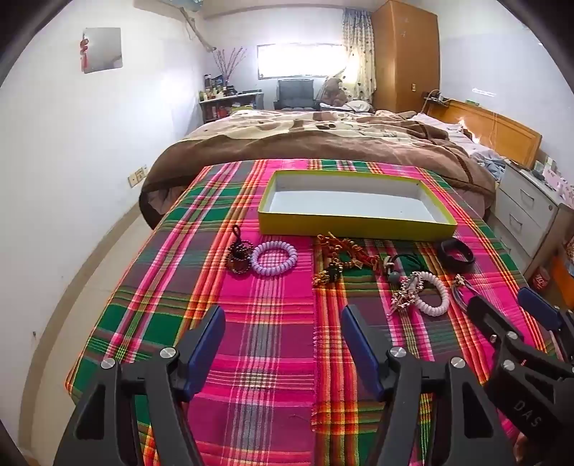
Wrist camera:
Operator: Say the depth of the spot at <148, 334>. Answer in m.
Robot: 0.176 m.
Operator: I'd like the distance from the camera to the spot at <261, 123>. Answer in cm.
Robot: 109.6 cm.
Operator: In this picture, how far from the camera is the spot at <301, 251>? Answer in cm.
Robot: 26.2 cm.
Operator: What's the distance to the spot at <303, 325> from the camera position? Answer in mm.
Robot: 188 mm.
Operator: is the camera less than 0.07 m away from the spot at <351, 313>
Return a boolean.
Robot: False
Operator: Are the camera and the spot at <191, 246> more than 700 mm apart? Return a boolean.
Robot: False
